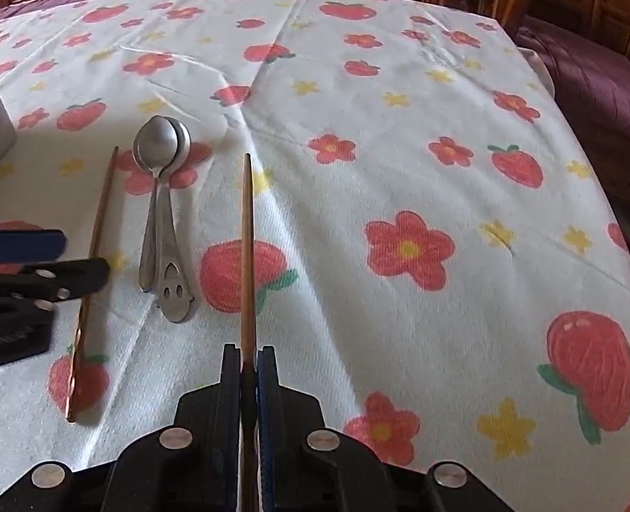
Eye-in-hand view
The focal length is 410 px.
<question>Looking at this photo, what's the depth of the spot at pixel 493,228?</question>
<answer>25.3 cm</answer>
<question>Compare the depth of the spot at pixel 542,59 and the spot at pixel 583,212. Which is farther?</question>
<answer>the spot at pixel 542,59</answer>
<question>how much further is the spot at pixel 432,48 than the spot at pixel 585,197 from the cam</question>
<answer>14.3 cm</answer>
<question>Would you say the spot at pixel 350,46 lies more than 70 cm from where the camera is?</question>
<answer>no</answer>
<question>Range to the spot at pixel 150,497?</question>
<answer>5.8 cm</answer>
